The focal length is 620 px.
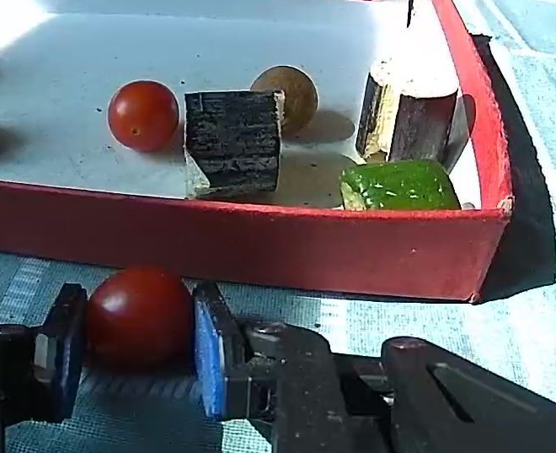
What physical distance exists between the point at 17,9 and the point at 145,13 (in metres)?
0.075

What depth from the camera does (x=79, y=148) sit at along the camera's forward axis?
0.232 m

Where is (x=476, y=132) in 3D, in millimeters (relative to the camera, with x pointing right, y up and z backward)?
(72, 31, -216)

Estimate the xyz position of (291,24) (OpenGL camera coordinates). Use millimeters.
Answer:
(9, 103, -316)

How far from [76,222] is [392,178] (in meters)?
0.090

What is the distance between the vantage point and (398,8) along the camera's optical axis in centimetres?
31.4

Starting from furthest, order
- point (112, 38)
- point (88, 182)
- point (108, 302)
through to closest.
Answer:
point (112, 38), point (88, 182), point (108, 302)

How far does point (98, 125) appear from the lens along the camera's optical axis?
0.243m

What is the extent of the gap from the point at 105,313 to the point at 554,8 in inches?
14.68

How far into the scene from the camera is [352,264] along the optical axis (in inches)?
6.89

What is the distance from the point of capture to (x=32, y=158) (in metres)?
0.225

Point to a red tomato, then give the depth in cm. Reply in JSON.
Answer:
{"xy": [141, 319], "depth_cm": 13.4}

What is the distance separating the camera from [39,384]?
9.2 cm

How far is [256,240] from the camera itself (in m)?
0.169

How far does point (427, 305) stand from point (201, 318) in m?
0.084

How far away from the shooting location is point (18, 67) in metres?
0.273

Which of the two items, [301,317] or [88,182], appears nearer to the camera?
[301,317]

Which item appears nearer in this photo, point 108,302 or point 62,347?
point 62,347
